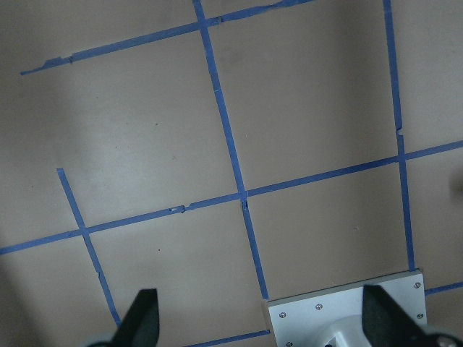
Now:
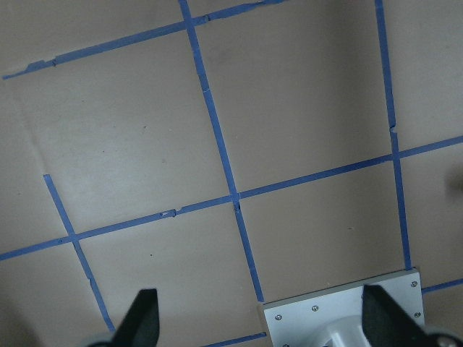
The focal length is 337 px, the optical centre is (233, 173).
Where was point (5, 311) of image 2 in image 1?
[14, 303]
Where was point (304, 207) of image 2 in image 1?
[310, 206]
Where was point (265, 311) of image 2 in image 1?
[270, 308]
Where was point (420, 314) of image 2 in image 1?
[423, 315]
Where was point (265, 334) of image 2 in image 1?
[269, 331]
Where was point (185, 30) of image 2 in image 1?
[198, 31]
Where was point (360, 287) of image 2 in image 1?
[361, 287]
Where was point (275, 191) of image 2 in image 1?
[283, 189]
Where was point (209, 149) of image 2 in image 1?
[218, 147]
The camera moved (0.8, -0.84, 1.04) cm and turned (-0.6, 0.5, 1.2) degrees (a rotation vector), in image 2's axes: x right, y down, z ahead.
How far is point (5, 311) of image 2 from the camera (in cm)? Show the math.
In image 1: (14, 303)
Lens distortion: small
With the camera's turn undone = (14, 303) rotated by (0.6, -0.5, -1.2) degrees = (13, 304)
Disparity in x = 13 - 5 = 8 px, too small to triangulate
Depth ~ 53.2 cm
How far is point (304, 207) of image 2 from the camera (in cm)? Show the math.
In image 1: (310, 206)
Lens distortion: small
With the camera's turn undone = (310, 206) rotated by (0.6, -0.5, -1.2) degrees = (307, 201)
Disparity in y = 201 - 207 = -6 px, too small to triangulate
Depth ~ 50.0 cm
